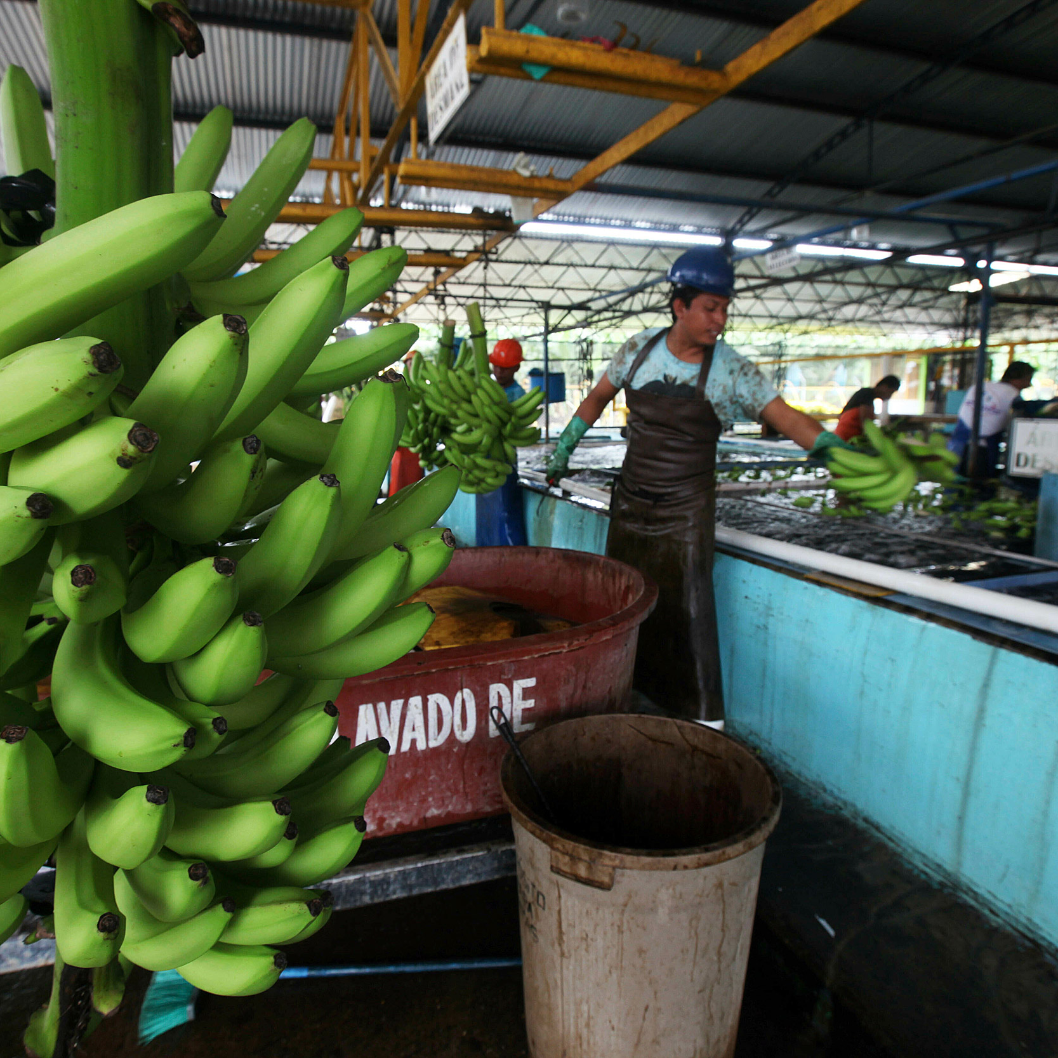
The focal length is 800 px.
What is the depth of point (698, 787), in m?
1.87
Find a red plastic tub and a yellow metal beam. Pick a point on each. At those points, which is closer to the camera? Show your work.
Red plastic tub: at (496, 674), depth ~ 181.7 cm
Yellow metal beam: at (589, 83), depth ~ 262.0 cm
Comparison: 181.7 < 262.0
Answer: red plastic tub
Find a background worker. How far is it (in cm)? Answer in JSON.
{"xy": [680, 471], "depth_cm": 261.1}
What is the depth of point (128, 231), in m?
0.87
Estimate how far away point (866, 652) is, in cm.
245.4
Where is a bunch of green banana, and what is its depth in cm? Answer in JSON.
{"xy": [469, 414], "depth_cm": 310.8}
